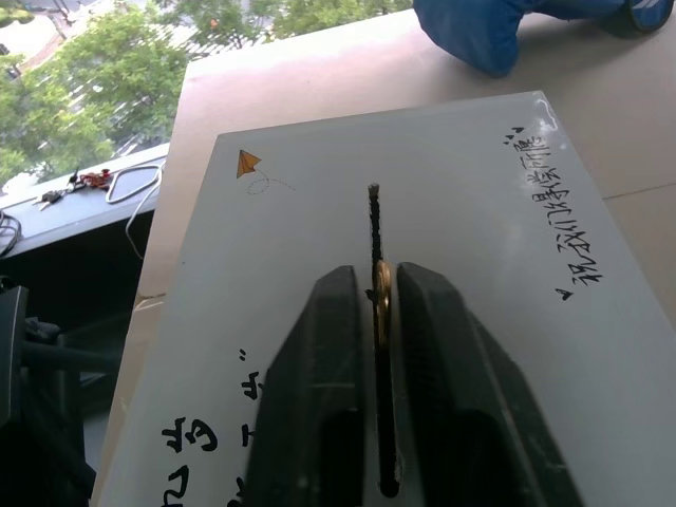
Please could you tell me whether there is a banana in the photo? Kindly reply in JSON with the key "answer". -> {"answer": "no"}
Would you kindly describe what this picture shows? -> Two dark gripper jaws hold a thin, gold-coloured round object at a dark slot in a pale grey surface decorated with black characters and an orange paper plane, with green trees visible in the upper left.
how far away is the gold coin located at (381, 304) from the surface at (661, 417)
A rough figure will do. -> Approximately 6 cm
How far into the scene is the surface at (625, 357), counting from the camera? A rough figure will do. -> Approximately 10 cm
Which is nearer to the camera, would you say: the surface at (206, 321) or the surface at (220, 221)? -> The surface at (206, 321)
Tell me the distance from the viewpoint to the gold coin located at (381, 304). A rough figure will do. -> Approximately 9 cm
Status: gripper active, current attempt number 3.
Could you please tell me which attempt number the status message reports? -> Attempt number 3
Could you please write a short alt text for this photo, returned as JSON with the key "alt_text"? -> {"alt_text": "Dark gripper jaws at a dark slot in a pale surface with handwritten-style black characters and a small orange paper plane"}
